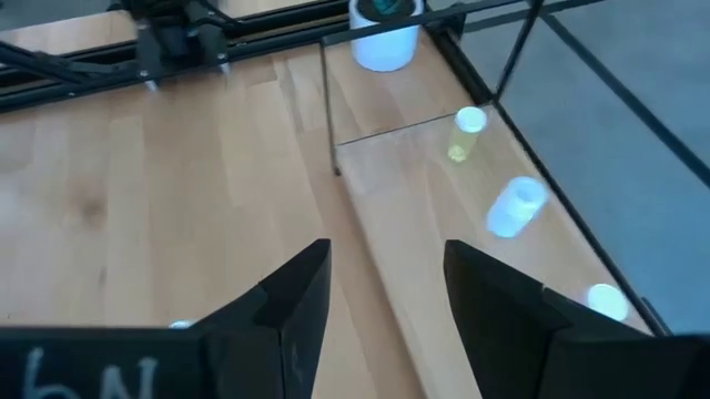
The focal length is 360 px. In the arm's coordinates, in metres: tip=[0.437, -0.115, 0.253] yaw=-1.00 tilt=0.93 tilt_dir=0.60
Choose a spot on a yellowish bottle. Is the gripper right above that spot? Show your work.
Yellowish bottle: pixel (469, 125)
Going straight down, the gripper lands at: (375, 369)
Error right in the image ≈ 0.092 m
Error up in the image ≈ 0.193 m
Image right, in the arm's axes = (cos(yaw), sin(yaw)) = (cos(-1.00), sin(-1.00)) = (0.540, -0.841)
Image up, in the arm's axes = (-sin(yaw), cos(yaw)) = (0.841, 0.540)
Move = error right × image right + error up × image up = 0.092 × (0.540, -0.841) + 0.193 × (0.841, 0.540) = (0.212, 0.027) m
Target = tip + move = (0.437, -0.115) + (0.212, 0.027) = (0.649, -0.088) m
Distance to move = √(0.212² + 0.027²) = 0.214 m
Lined up (within 0.02 m)? 0.214 ≥ 0.02, so no
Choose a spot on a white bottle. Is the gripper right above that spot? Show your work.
White bottle: pixel (521, 200)
Going straight down, the gripper lands at: (375, 369)
Error right in the image ≈ 0.123 m
Error up in the image ≈ 0.114 m
Image right, in the arm's axes = (cos(yaw), sin(yaw)) = (cos(-1.00), sin(-1.00)) = (0.540, -0.841)
Image up, in the arm's axes = (-sin(yaw), cos(yaw)) = (0.841, 0.540)
Move = error right × image right + error up × image up = 0.123 × (0.540, -0.841) + 0.114 × (0.841, 0.540) = (0.162, -0.042) m
Target = tip + move = (0.437, -0.115) + (0.162, -0.042) = (0.599, -0.157) m
Distance to move = √(0.162² + (-0.042)²) = 0.167 m
Lined up (within 0.02 m)? 0.167 ≥ 0.02, so no
